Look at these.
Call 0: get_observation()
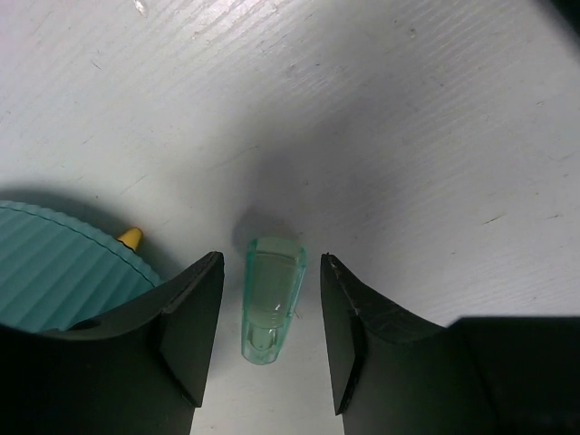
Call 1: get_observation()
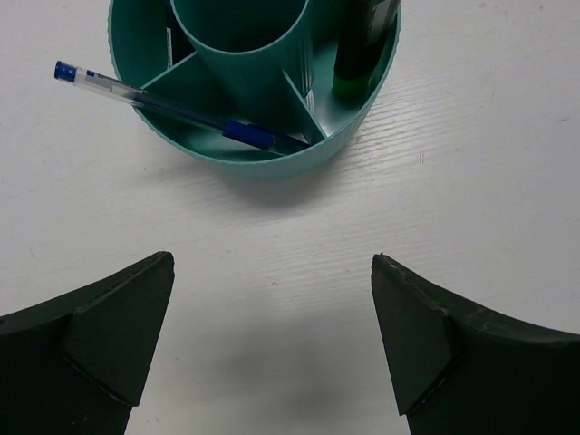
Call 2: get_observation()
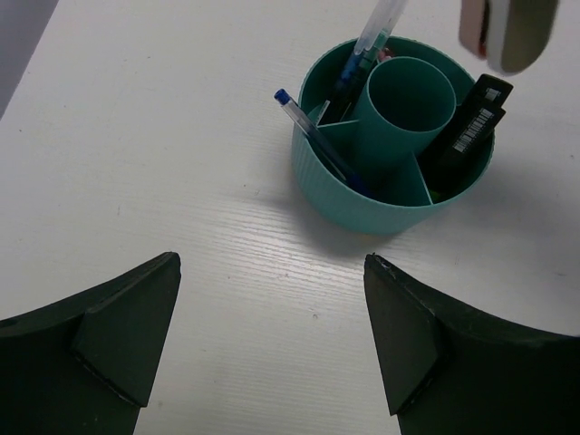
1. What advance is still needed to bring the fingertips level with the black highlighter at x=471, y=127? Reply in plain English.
13.2 cm along the approach axis.
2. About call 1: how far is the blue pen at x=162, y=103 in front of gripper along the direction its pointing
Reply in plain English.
Around 7.8 cm forward.
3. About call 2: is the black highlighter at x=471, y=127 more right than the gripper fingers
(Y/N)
Y
